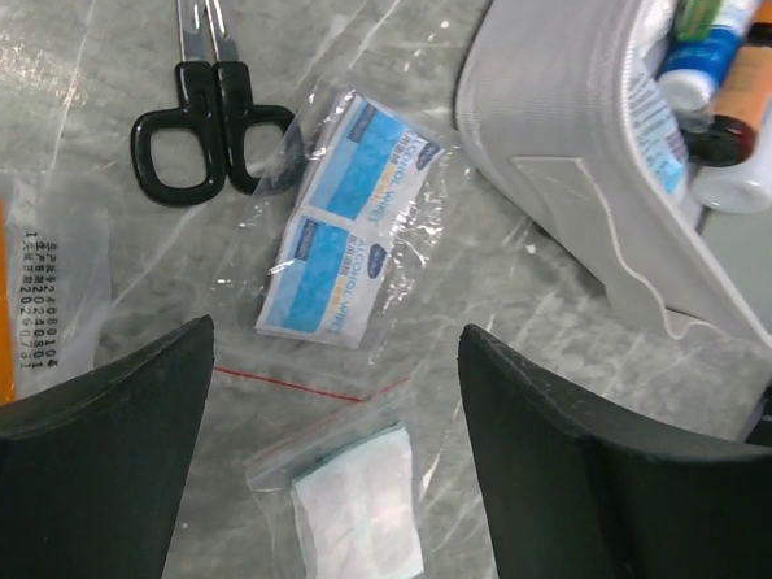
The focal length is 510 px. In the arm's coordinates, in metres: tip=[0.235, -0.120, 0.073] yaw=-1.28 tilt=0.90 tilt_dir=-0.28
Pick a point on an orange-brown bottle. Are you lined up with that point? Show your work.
Orange-brown bottle: at (727, 144)
Where the gripper would land, going straight down: (253, 293)
Gap right in the image ≈ 0.282 m
Gap up in the image ≈ 0.069 m
Image right, in the arm's axes = (cos(yaw), sin(yaw)) = (cos(-1.28), sin(-1.28)) = (0.287, -0.958)
Image up, in the arm's axes = (-sin(yaw), cos(yaw)) = (0.958, 0.287)
Move = gap right × image right + gap up × image up = 0.282 × (0.287, -0.958) + 0.069 × (0.958, 0.287) = (0.147, -0.250) m
Goal = tip + move = (0.235, -0.120) + (0.147, -0.250) = (0.382, -0.370) m
Length of the move = √(0.147² + (-0.250)²) = 0.290 m
Lined up (within 0.02 m)? 0.290 ≥ 0.02, so no
